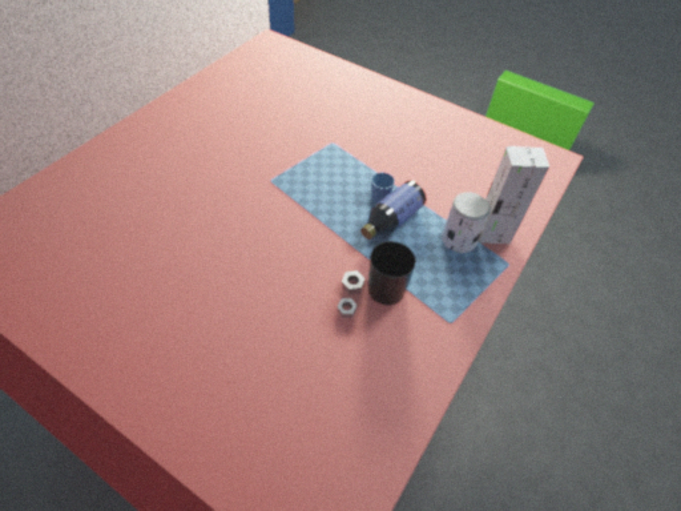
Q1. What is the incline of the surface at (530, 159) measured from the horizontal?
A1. around 1 deg

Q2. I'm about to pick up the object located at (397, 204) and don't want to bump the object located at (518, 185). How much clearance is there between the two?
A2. around 0.114 m

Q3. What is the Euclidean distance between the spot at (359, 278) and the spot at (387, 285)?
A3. around 0.085 m

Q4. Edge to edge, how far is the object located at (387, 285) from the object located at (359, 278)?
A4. around 0.008 m

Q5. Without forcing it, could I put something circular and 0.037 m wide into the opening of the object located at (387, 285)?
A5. yep

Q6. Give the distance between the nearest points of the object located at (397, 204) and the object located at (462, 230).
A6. around 0.064 m

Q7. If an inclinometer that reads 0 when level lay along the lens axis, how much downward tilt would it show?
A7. around 52 deg

